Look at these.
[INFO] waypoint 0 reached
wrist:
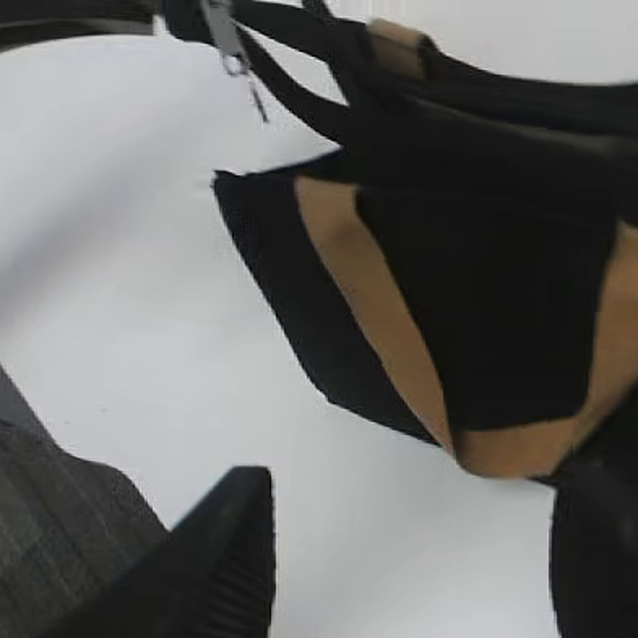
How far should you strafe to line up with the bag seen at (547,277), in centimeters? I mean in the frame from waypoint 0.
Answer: Right by 5.6 centimetres
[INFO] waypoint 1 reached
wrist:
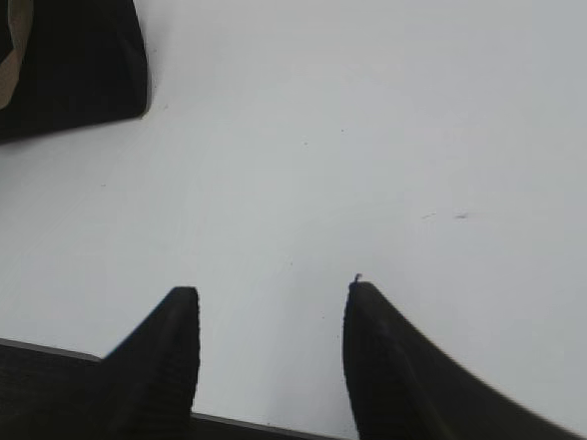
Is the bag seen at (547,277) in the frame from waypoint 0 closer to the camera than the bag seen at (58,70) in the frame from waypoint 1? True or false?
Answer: True
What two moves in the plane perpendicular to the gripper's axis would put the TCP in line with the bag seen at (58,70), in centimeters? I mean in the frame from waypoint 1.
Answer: Left by 16.6 centimetres, then up by 2.0 centimetres
